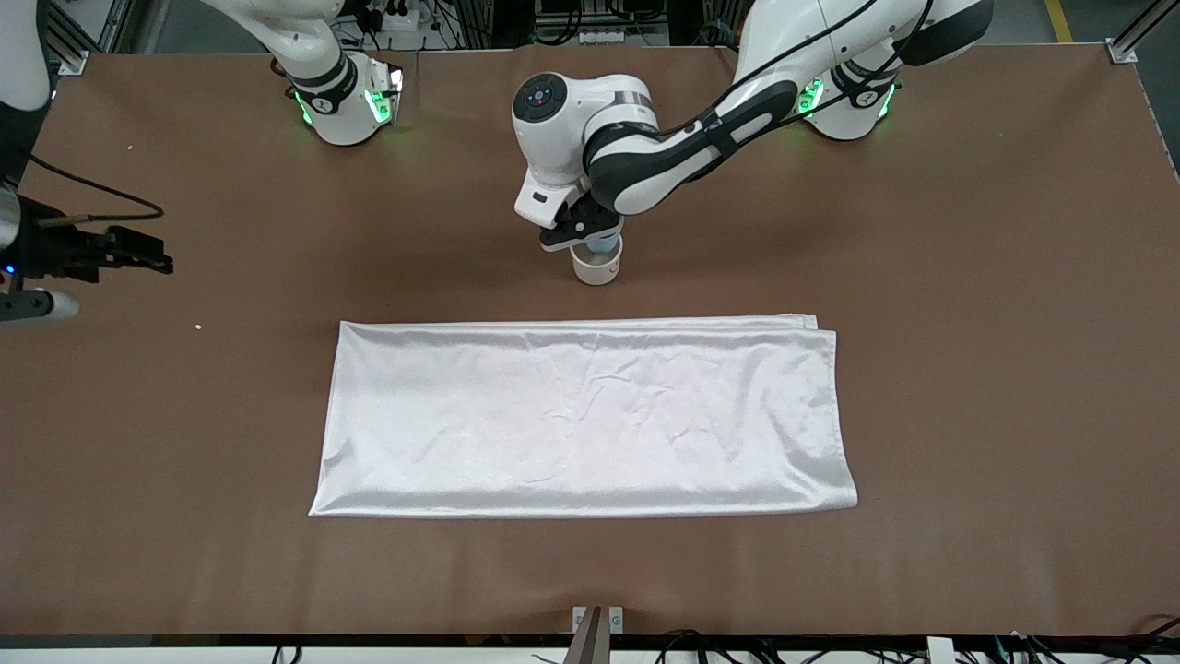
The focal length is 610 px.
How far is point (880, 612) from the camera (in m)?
0.950
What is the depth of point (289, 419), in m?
1.080
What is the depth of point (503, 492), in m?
1.020
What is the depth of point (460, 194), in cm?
123.0
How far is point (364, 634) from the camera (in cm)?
95.2
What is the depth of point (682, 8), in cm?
235.7
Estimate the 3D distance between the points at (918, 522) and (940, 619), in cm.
14.4
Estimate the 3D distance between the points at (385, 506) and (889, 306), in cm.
96.3
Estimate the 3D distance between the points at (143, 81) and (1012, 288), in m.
1.855
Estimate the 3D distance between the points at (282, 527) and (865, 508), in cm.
96.9
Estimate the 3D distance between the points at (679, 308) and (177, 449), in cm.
92.7
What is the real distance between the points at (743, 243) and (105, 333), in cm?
122.2
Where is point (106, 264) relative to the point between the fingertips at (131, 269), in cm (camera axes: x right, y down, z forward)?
3.0, 0.2, -7.5
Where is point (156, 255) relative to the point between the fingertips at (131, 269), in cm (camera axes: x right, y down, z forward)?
7.1, -0.9, -5.8
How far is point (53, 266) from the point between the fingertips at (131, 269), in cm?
12.9
